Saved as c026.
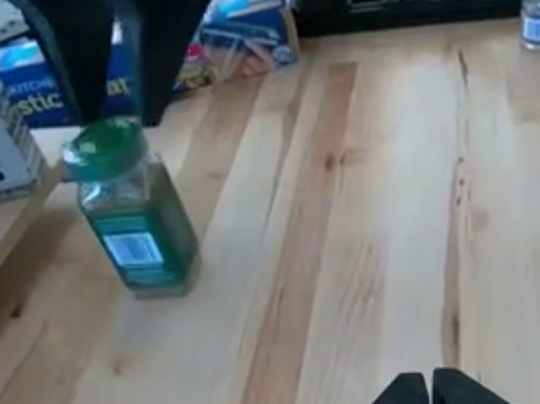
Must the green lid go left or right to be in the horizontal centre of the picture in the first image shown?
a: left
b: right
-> b
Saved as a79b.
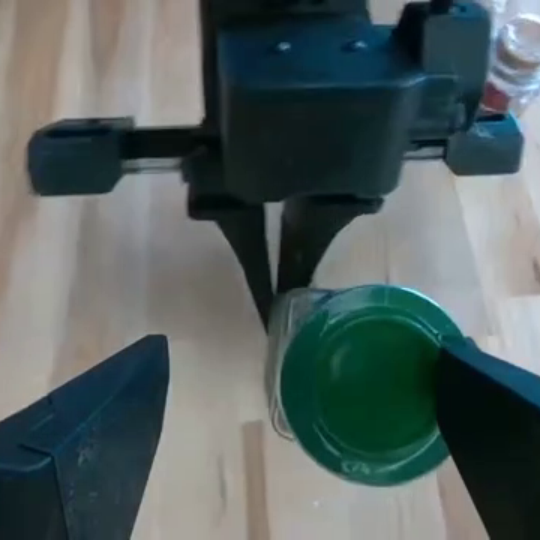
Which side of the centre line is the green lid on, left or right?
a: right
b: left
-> a
